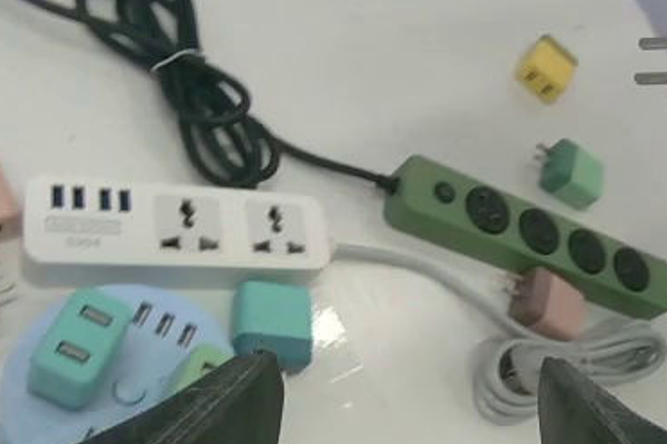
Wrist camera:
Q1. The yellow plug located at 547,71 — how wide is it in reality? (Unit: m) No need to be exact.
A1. 0.04 metres

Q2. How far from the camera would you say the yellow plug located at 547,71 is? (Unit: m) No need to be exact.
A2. 0.59 metres

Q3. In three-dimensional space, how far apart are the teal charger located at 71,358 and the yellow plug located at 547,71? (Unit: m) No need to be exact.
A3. 0.45 metres

